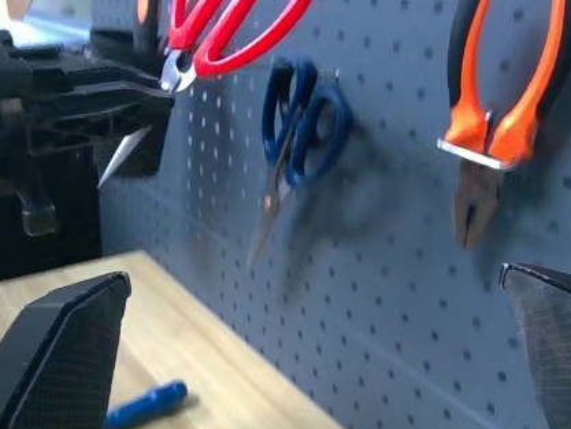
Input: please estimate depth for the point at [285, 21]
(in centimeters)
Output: 25.1 cm
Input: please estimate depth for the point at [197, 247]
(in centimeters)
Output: 56.3 cm
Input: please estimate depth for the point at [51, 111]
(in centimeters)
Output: 23.0 cm
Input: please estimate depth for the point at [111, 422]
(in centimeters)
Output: 40.4 cm
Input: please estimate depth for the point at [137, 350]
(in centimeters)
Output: 51.0 cm
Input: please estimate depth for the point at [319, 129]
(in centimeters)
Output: 37.5 cm
